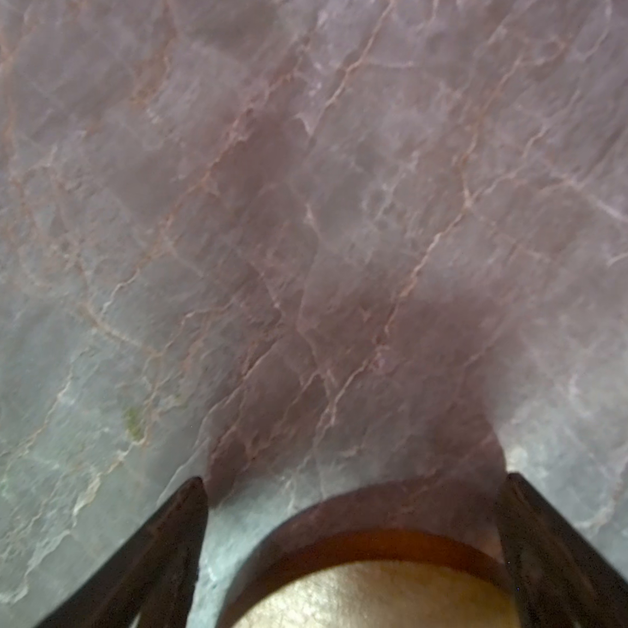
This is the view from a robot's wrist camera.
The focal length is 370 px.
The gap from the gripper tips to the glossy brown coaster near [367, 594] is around 2.1 centimeters.
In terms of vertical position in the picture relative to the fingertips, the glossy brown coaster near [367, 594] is further down.
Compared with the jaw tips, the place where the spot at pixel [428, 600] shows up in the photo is lower.
